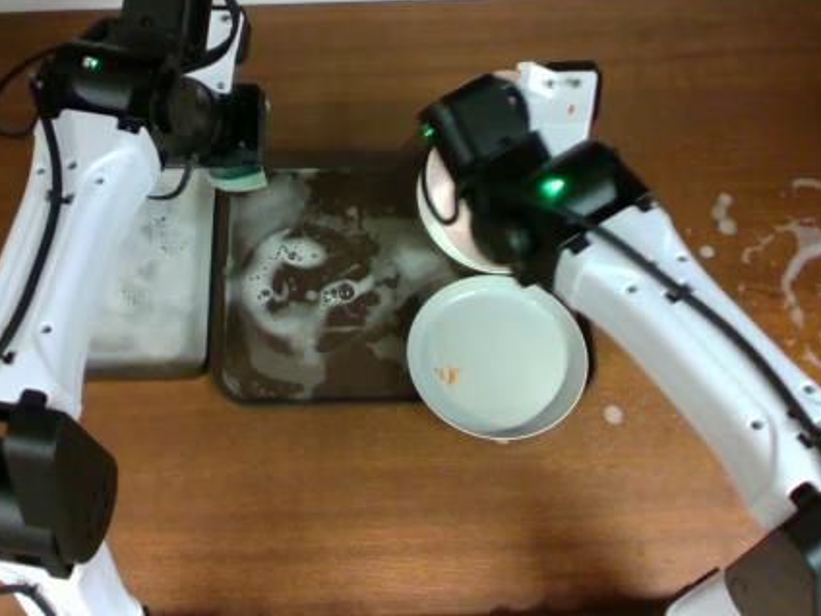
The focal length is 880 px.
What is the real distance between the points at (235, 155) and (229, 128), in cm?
2.2
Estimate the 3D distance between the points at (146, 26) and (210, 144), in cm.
12.0
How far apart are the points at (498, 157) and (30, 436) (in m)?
0.325
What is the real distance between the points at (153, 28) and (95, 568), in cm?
36.1
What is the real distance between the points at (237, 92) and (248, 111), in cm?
1.8
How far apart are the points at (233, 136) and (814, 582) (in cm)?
50.4
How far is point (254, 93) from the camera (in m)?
0.708
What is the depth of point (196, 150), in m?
0.680
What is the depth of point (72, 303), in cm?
48.0
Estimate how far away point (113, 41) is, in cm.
59.5
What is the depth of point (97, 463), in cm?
49.6
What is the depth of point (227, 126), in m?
0.706
